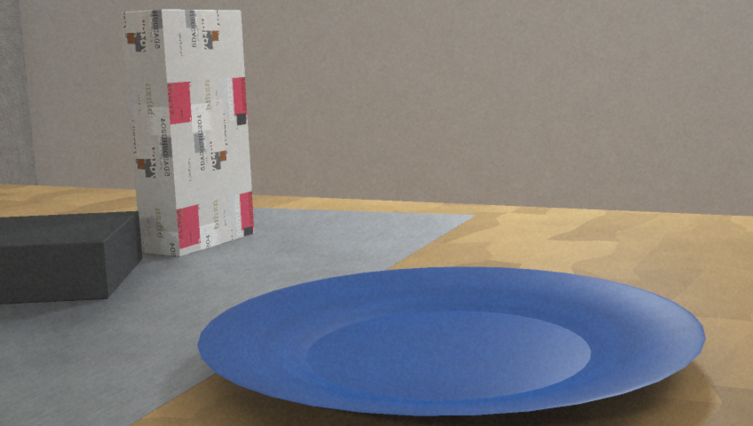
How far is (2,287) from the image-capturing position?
608mm

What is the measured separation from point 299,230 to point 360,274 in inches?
9.65

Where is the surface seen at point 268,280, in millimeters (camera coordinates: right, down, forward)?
(-71, 45, 644)

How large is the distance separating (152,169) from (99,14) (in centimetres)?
404.9

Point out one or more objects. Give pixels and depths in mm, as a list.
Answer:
- box (188, 128): 728 mm

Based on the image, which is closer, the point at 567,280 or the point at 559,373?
the point at 559,373

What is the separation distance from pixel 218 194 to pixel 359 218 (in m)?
0.14

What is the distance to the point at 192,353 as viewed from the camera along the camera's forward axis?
49.6 cm

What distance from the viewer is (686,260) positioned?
0.66 metres

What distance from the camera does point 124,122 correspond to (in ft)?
14.98

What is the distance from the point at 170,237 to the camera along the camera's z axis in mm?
729

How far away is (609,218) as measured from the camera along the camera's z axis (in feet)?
2.67

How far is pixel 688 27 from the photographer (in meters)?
3.54

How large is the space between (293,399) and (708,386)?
182mm

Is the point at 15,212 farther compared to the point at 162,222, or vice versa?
the point at 15,212

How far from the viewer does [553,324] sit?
0.51 meters

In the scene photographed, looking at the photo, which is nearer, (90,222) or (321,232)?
(90,222)

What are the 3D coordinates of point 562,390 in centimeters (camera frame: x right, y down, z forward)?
(7.5, 7.2, 39.5)
